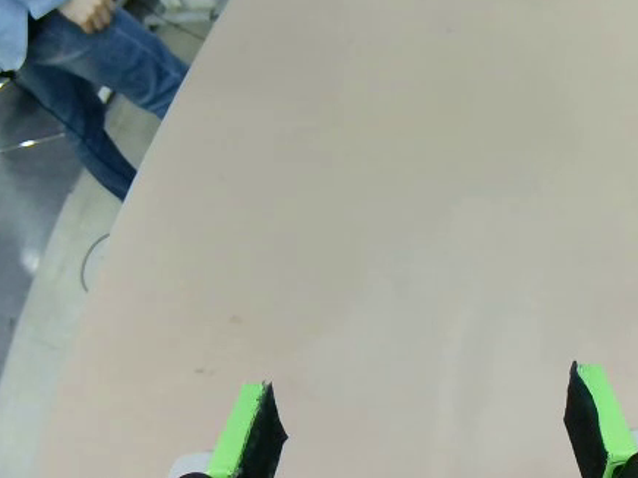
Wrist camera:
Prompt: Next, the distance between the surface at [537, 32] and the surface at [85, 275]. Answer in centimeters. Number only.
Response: 164.9

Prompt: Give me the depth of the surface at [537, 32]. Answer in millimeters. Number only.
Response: 560

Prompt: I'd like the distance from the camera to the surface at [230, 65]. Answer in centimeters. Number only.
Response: 66.1

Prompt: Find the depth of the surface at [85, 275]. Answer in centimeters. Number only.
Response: 174.8

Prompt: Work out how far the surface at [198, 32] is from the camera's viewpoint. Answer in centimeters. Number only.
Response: 211.1

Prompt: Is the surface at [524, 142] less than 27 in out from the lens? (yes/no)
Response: yes

